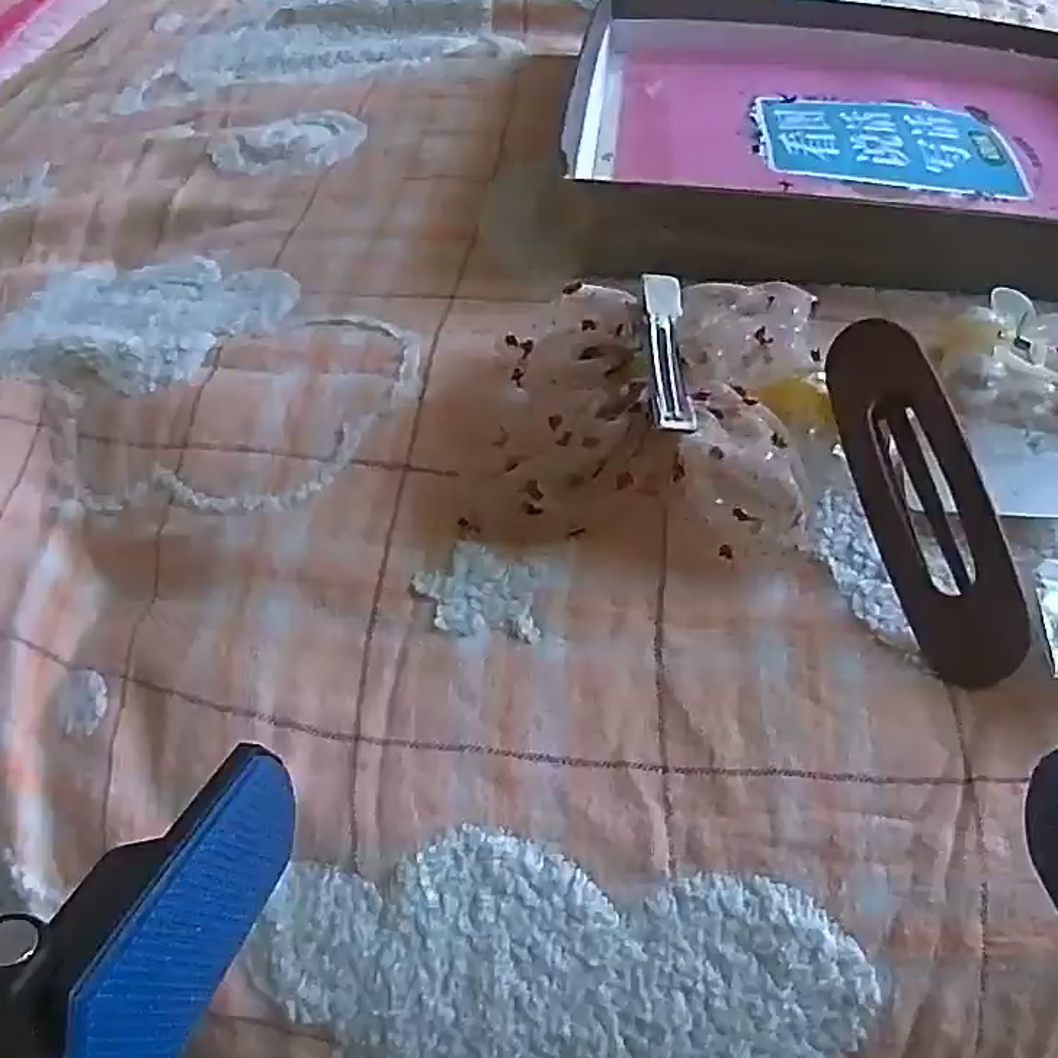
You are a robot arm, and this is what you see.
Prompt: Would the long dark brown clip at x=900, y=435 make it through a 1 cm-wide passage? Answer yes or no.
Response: No.

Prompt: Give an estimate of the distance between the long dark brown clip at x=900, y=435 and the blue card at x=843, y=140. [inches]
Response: ~8.0 in.

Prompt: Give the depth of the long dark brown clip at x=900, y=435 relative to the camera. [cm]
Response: ~24.4 cm.

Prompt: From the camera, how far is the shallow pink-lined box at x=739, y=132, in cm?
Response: ~38.6 cm.

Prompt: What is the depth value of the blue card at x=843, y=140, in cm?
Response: ~37.9 cm.

